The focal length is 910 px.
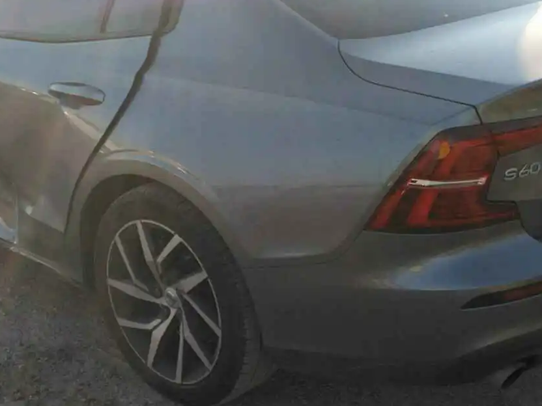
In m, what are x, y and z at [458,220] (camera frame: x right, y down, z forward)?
(0.49, 0.04, 2.40)

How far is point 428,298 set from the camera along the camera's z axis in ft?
7.95

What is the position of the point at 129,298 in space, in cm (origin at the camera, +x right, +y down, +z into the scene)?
(-50, 34, 319)

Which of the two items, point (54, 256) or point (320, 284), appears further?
point (54, 256)

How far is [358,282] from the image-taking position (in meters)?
2.50

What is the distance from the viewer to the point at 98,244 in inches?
126

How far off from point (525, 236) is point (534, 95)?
0.38 meters

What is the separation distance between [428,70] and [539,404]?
135 cm

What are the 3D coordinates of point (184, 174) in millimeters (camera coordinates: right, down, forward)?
(-267, -89, 2762)

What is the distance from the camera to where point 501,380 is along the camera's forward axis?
2.58m

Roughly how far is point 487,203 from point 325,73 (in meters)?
0.58

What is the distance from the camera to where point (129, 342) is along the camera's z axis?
3243mm

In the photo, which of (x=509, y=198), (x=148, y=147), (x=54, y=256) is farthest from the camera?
(x=54, y=256)

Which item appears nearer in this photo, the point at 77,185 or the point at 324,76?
the point at 324,76

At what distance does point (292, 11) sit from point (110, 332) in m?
1.43

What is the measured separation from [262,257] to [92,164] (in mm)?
787

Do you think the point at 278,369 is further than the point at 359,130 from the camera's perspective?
Yes

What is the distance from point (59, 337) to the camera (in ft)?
12.0

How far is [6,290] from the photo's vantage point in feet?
13.3

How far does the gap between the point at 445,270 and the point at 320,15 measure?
0.90m

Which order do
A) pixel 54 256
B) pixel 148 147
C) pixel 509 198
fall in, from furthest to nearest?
1. pixel 54 256
2. pixel 148 147
3. pixel 509 198

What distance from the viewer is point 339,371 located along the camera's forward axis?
267 cm

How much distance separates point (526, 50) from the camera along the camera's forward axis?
267cm
